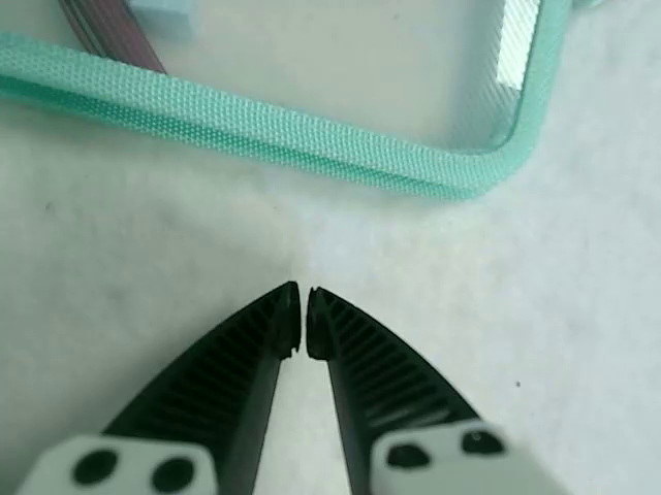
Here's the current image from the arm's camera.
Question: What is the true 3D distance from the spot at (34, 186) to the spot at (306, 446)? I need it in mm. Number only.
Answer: 108

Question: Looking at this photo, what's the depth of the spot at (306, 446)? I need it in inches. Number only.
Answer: 5.3

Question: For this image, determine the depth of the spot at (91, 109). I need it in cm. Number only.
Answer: 13.4

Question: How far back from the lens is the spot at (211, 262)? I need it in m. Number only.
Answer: 0.138

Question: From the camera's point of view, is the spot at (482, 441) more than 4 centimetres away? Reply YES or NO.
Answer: YES

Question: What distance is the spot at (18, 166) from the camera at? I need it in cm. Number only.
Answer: 13.4

